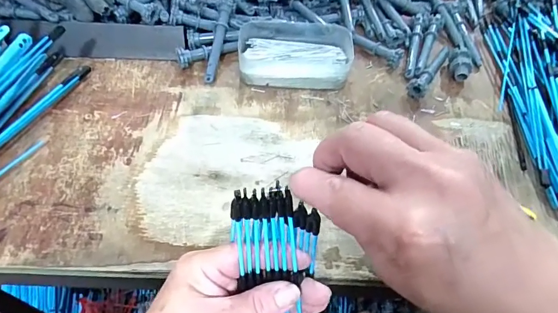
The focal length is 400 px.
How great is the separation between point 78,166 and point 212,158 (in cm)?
11.9

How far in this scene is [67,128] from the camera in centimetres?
38.0

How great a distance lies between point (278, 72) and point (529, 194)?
271 millimetres

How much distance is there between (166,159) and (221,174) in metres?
0.054

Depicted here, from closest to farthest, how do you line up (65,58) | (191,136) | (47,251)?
(47,251) → (191,136) → (65,58)

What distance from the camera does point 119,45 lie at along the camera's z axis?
43.4 cm

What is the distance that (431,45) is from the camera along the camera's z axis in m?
0.477

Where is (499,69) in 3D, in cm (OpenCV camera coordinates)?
(25.6, -10.1, 46.1)

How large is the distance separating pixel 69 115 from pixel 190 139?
0.123 m

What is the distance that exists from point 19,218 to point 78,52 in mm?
200

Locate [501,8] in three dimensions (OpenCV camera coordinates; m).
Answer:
(0.299, -0.198, 0.532)

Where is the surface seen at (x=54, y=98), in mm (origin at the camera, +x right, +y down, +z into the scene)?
(-223, -58, 393)

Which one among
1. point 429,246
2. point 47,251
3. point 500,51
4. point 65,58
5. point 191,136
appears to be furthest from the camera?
point 500,51

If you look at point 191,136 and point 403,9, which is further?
point 403,9

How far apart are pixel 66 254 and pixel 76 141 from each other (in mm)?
112

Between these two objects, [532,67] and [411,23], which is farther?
[411,23]

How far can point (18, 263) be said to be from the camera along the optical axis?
303 mm

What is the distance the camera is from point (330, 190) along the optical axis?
17.1 centimetres

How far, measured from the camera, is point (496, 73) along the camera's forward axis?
0.460 meters

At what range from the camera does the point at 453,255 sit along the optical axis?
14.5 centimetres

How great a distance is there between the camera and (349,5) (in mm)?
486

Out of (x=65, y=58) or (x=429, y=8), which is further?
(x=429, y=8)

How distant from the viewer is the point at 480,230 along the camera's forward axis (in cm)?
14.9
